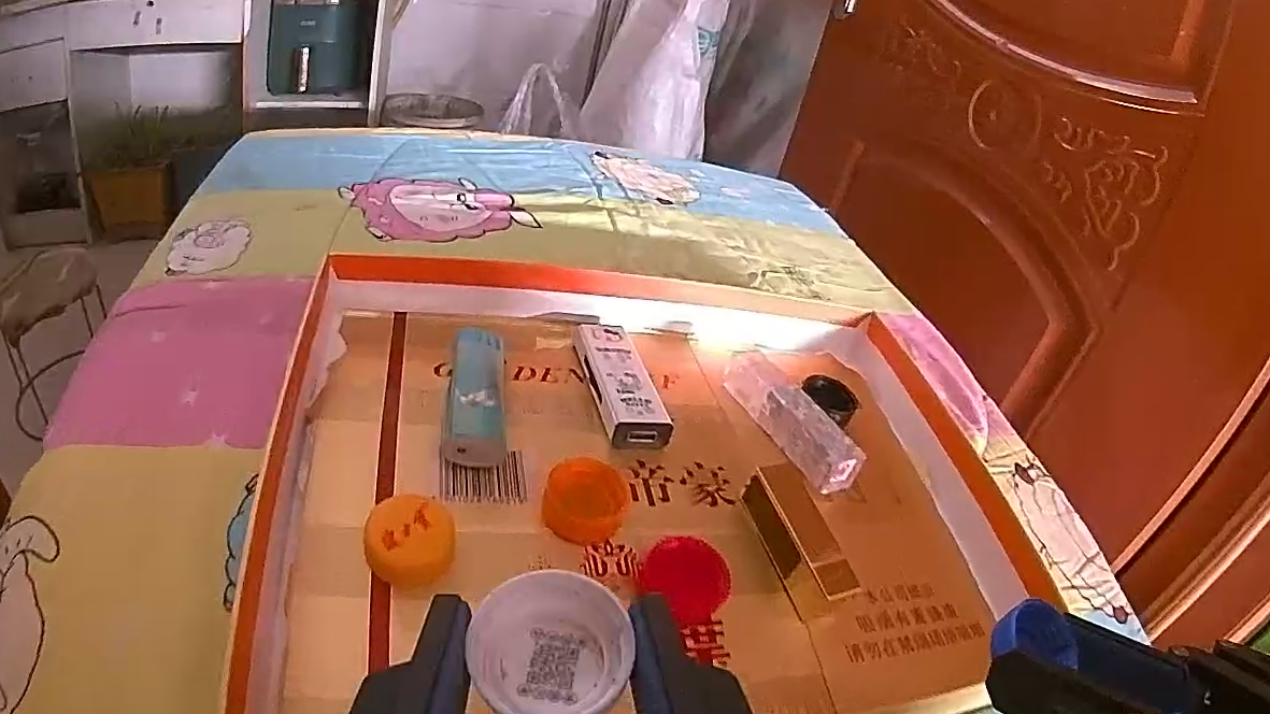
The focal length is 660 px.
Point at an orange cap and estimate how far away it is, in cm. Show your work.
Position in the image: (583, 498)
Opposite edges: (572, 544), (598, 459)
Span in the image = sqrt((598 - 572)**2 + (544 - 459)**2) = 89 px
Real span ~ 3.2 cm
Distance = focal length * real span / span in the image = 660 * 3.2 / 89 = 23.7 cm
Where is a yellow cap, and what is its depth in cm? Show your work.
Position in the image: (411, 539)
Opposite edges: (410, 494), (410, 593)
Span in the image = 593 - 494 = 99 px
Real span ~ 3.2 cm
Distance = focal length * real span / span in the image = 660 * 3.2 / 99 = 21.3 cm
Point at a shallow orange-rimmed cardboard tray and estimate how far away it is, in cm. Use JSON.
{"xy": [560, 276], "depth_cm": 31.2}
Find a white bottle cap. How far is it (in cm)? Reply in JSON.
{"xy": [550, 663], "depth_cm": 11.8}
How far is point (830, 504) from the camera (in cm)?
26.6
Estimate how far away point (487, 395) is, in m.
0.255
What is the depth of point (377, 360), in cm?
28.3
